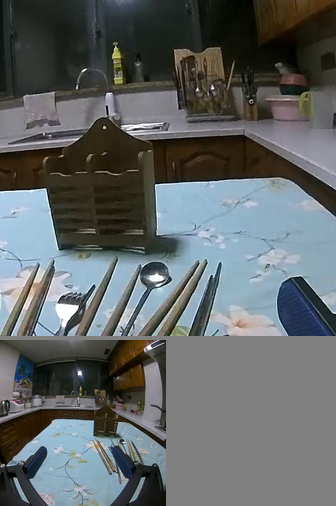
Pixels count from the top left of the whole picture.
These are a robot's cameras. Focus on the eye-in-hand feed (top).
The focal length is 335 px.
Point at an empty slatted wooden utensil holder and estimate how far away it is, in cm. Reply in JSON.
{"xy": [103, 199], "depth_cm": 45.3}
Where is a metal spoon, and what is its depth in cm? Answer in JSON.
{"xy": [154, 275], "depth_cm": 38.3}
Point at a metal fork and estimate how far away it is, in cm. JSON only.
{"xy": [60, 329], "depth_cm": 29.6}
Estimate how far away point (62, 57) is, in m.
2.133
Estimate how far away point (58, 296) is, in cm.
36.0
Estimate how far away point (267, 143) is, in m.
1.027
